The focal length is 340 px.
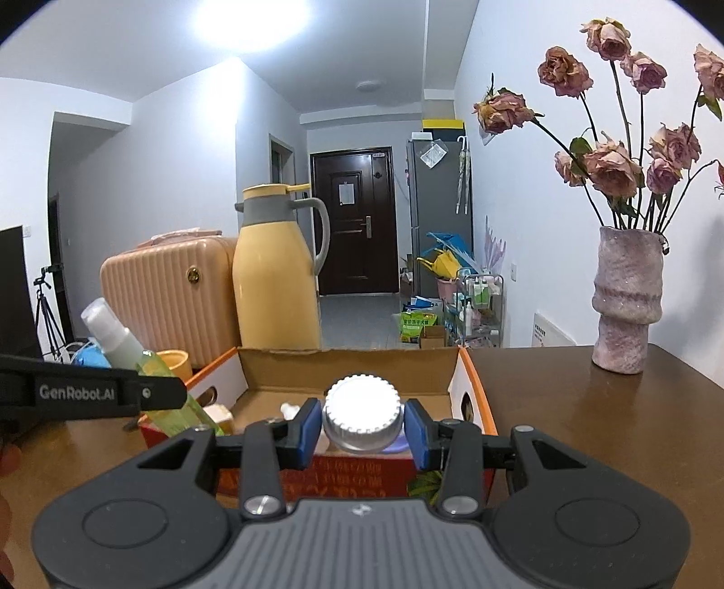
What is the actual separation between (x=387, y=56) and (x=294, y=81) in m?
1.094

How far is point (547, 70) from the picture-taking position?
0.293 metres

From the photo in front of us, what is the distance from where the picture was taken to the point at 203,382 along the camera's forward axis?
1.267ft

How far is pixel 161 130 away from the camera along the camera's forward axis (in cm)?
241.8

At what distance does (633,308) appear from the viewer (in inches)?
15.81

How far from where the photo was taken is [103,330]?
0.457 feet

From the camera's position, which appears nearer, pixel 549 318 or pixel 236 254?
pixel 236 254

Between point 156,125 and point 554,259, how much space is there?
3.506 meters

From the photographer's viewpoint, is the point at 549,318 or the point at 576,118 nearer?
the point at 576,118

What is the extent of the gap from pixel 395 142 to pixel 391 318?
8.281 feet

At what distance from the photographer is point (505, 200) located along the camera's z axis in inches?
71.04

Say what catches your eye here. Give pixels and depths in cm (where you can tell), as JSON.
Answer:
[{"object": "green bottle", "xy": [150, 372]}, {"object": "white-capped jar", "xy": [362, 415], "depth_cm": 13.8}]

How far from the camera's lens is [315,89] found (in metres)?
3.239

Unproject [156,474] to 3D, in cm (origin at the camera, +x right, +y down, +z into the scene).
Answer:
(-4.5, 3.2, 5.9)

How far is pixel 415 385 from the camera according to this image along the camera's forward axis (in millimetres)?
456

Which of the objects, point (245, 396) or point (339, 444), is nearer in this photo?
point (339, 444)

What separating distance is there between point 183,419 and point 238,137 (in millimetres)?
3021

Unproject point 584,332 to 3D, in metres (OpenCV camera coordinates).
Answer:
(0.746, 0.018, 0.958)
